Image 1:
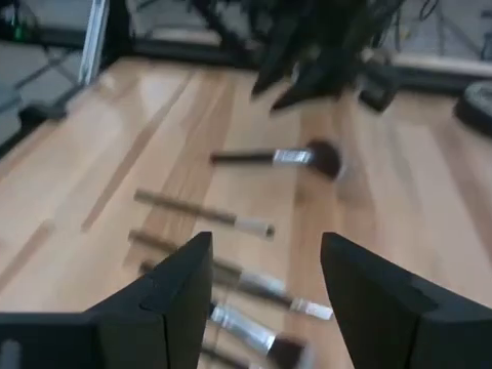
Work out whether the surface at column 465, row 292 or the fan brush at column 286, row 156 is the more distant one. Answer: the fan brush at column 286, row 156
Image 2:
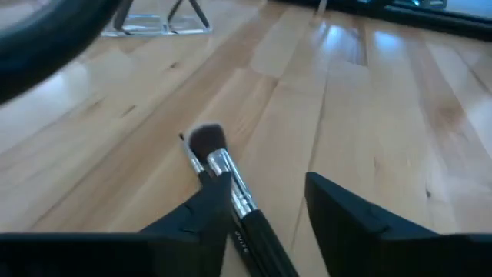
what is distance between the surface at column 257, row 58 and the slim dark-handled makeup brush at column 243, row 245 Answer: roughly 8.2 in
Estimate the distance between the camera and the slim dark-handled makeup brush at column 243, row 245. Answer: roughly 4.6 in
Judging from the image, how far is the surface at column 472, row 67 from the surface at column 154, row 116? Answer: roughly 15.6 in
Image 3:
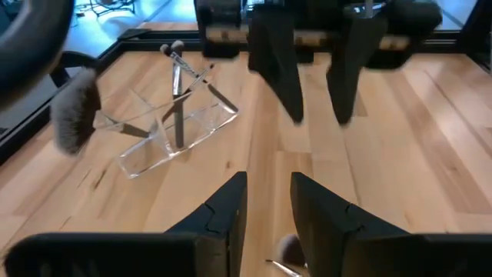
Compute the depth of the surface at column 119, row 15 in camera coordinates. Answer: roughly 132.5 in
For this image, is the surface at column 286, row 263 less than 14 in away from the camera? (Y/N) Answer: Y
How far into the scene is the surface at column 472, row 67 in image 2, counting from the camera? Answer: roughly 12.7 in
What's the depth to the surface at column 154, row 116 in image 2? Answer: roughly 7.3 in
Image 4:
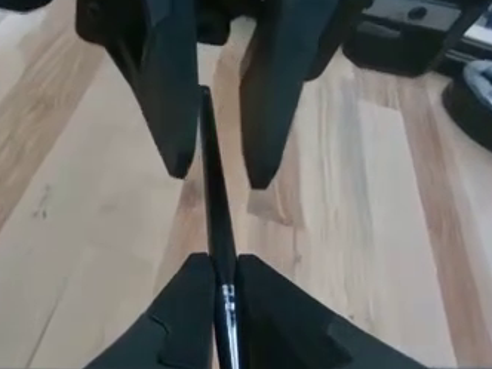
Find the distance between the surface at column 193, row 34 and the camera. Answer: roughly 4.7 in
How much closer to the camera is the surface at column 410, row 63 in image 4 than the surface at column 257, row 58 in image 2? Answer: 3.0 in
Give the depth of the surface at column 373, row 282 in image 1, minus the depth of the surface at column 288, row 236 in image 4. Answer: -9.2 in
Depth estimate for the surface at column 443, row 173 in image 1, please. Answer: roughly 15.1 in
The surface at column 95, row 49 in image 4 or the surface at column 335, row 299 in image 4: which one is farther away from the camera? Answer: the surface at column 95, row 49 in image 4
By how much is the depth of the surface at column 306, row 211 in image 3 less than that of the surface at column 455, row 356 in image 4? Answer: 8.0 in
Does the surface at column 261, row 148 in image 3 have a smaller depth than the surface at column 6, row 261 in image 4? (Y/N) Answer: N
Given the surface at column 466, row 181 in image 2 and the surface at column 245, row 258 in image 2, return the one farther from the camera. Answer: the surface at column 466, row 181 in image 2
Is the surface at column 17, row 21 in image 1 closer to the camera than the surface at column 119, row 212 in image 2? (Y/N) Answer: N
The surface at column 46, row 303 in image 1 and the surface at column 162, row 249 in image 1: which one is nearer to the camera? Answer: the surface at column 46, row 303 in image 1
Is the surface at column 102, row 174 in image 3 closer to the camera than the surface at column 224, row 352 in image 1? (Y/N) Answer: N
